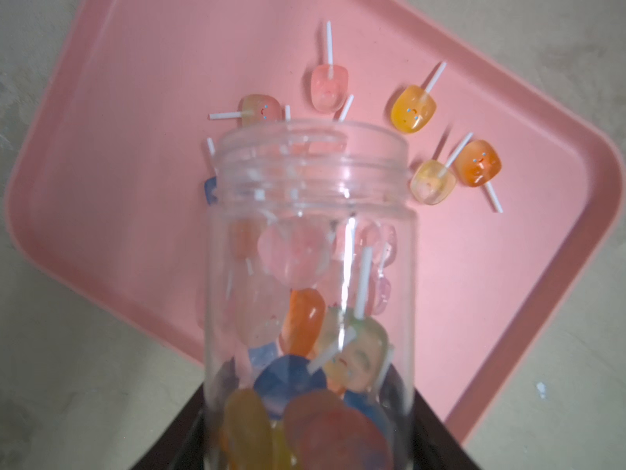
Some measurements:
Prompt: Does pixel column 240, row 97 sit beyond the 0.3 metres mark from the camera? Answer yes or no.
Response: No

Prompt: I need the actual distance from pixel column 463, row 315 to the pink tray at column 110, row 171, not the on-screen one. Report lengths in metres.
Response: 0.229 metres

Prompt: Camera-to-pixel column 484, row 290 range, in metres?
Response: 0.161 metres

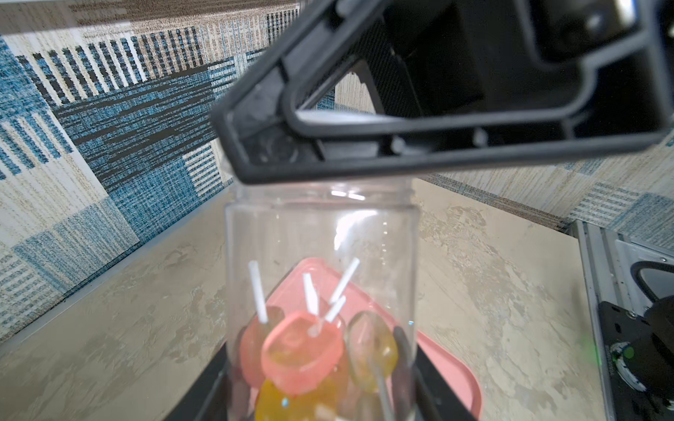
Prompt: Does pixel column 532, row 264 sit beyond the 0.3 metres mark from the camera? Answer yes or no.
Response: Yes

Prompt: I need the actual distance from pixel column 171, row 12 to pixel column 532, row 264, not the on-screen one. Report lengths in metres.
Response: 0.750 metres

Prompt: Camera-to-pixel column 83, row 56 range, in metres?
Response: 0.311 metres

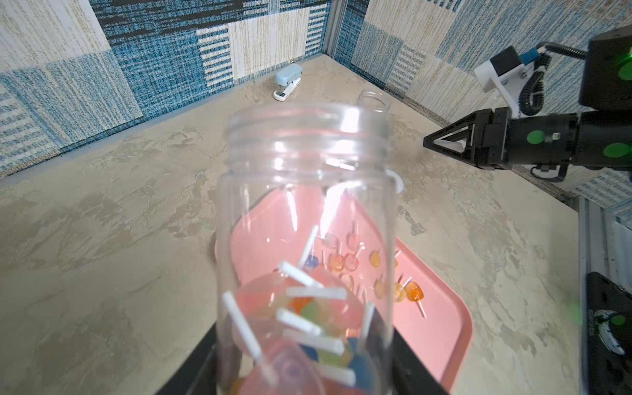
Prompt: Does pixel column 171, row 316 sit beyond the 0.5 metres mark from the camera? Answer yes or no.
Response: No

Prompt: I need the actual distance from pixel column 171, row 316 to pixel column 83, row 124, not the on-screen one. Report lengths in metres.
Response: 0.338 metres

Prompt: Camera-to-pixel column 83, row 124 range, in metres?
Response: 0.363 metres

